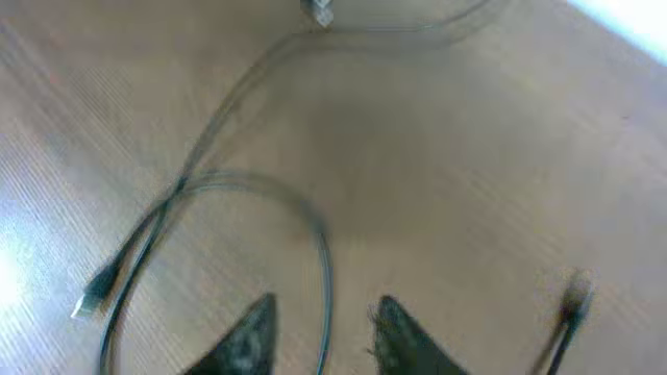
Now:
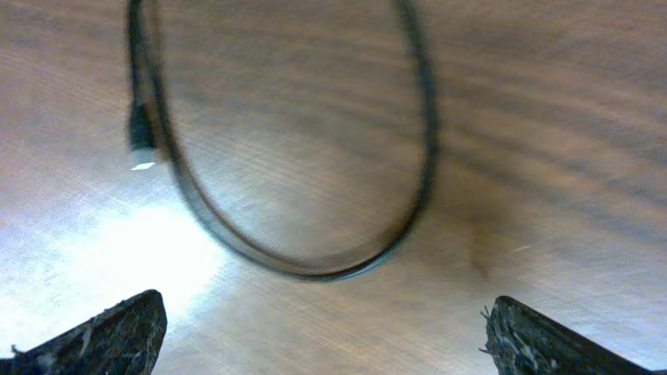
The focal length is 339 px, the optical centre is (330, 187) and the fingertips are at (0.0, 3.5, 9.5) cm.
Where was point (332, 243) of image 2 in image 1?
out of view
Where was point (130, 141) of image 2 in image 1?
[91, 286]
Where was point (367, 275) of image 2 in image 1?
out of view
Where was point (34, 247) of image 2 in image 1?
out of view
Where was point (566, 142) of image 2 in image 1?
out of view
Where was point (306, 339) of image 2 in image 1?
out of view
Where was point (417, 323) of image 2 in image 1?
out of view
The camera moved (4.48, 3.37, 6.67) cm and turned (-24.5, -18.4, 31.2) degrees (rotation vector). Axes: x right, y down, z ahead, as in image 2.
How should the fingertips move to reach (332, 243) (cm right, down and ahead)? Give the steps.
In image 1: out of view, so can't triangulate
Depth ≈ 13.1 cm
Right of the camera = (x − centre x) × depth / focal length = (332 − 330) × 13.1 / 339 = 0.1 cm
Down from the camera = (y − centre y) × depth / focal length = (243 − 187) × 13.1 / 339 = 2.2 cm
Offset = (right, down, depth) − fingertips = (0.1, 2.2, 13.1) − (0.0, 3.5, 9.5) = (0.1, -1.3, 3.6) cm
Would closing now pinch that exact spot? no
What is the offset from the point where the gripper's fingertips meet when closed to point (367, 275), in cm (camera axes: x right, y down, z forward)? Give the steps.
In image 1: out of view, so can't triangulate
Depth ≈ 12.7 cm
Right of the camera = (x − centre x) × depth / focal length = (367 − 330) × 12.7 / 339 = 1.4 cm
Down from the camera = (y − centre y) × depth / focal length = (275 − 187) × 12.7 / 339 = 3.3 cm
Offset = (right, down, depth) − fingertips = (1.4, 3.3, 12.7) − (0.0, 3.5, 9.5) = (1.4, -0.2, 3.2) cm
Would closing now pinch that exact spot? no
